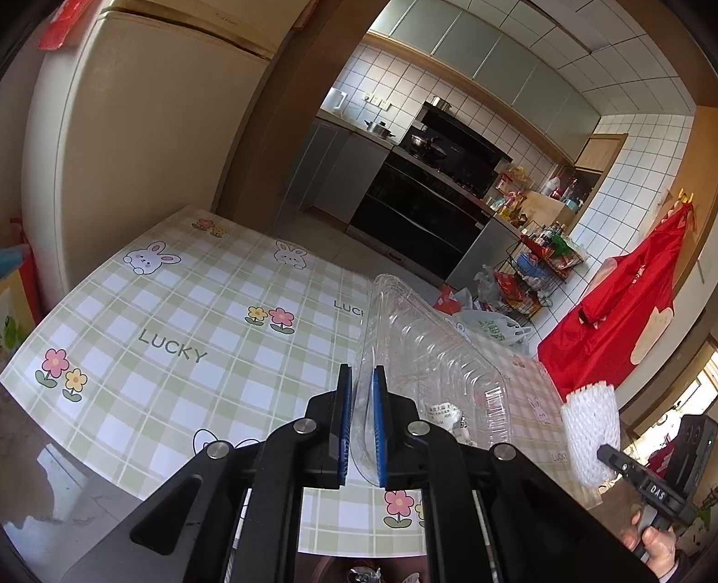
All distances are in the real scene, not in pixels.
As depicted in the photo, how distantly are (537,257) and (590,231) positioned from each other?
18.98 inches

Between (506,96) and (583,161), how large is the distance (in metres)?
0.857

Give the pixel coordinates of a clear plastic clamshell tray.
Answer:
(422, 357)

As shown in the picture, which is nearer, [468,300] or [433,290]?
[468,300]

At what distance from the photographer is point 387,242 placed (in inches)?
87.66

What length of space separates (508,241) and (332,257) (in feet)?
4.421

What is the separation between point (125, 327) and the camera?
0.262 m

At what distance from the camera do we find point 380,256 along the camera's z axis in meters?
2.213

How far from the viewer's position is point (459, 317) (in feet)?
5.019

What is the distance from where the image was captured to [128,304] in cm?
28.8

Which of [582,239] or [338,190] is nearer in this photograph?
[582,239]

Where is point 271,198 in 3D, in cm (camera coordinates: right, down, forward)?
(-32.2, -34.5, 97.0)

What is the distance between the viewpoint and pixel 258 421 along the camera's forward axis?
277mm

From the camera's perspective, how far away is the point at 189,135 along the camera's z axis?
435mm

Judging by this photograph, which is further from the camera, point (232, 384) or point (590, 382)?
point (590, 382)

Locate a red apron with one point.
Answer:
(614, 306)

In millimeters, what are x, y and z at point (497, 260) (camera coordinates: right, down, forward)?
(1095, -254, 2036)

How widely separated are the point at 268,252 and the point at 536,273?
5.185 ft

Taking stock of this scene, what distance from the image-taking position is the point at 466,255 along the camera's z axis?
2.090 meters
